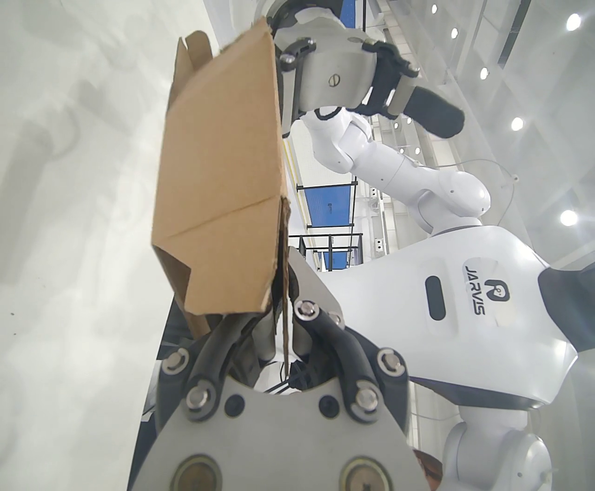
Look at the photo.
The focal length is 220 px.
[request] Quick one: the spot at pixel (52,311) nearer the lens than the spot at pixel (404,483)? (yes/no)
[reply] No
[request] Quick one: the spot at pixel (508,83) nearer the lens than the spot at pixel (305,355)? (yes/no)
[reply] No
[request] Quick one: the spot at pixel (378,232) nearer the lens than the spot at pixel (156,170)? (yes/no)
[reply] No
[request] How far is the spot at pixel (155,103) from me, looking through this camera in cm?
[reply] 30.6 centimetres
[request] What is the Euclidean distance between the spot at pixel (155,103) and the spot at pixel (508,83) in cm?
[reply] 516.9 centimetres
